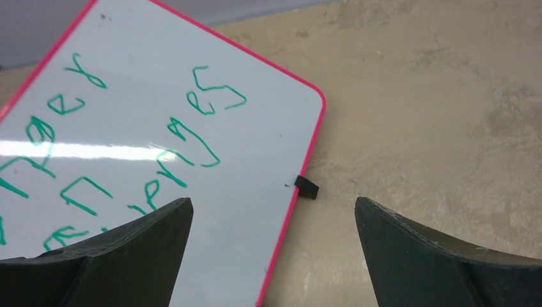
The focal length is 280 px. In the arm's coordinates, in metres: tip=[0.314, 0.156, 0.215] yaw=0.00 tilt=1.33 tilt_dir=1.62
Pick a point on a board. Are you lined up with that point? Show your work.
Board: pixel (153, 116)
Spot straight below the gripper: (312, 262)
Offset right in the picture ~ -0.146 m
Offset up in the picture ~ 0.132 m
Picture right, in the arm's axes = (cos(yaw), sin(yaw)) = (cos(0.00), sin(0.00)) = (1.000, 0.000)
Picture up, in the arm's axes = (-sin(yaw), cos(yaw)) = (0.000, 1.000)
Move = offset right * picture right + offset up * picture up = -0.146 * (1.000, 0.000) + 0.132 * (0.000, 1.000) = (-0.146, 0.132) m
New position = tip + move = (0.314, 0.156) + (-0.146, 0.132) = (0.168, 0.288) m
Distance to move = sqrt((-0.146)**2 + 0.132**2) = 0.197 m
Lined up (within 0.02 m)? 0.197 >= 0.02, so no
